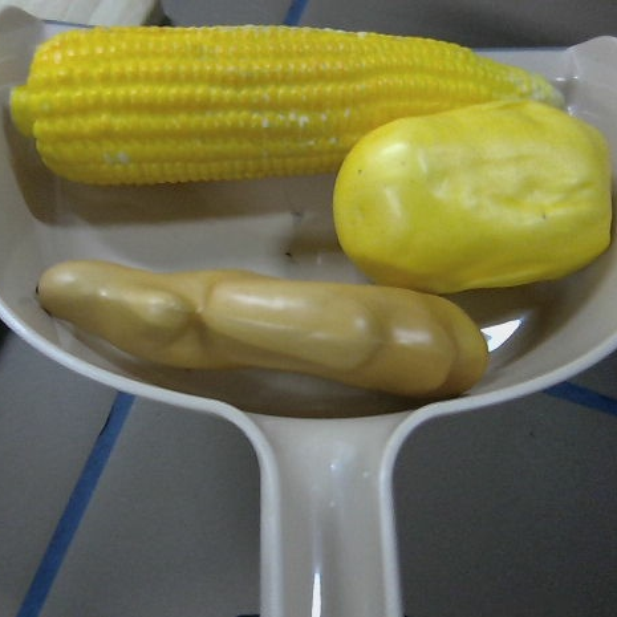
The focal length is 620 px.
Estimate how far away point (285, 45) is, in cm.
18.9
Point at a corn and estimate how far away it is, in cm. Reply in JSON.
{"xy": [122, 105], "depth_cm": 18.6}
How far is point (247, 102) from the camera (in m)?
0.19
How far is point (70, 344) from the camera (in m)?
0.17
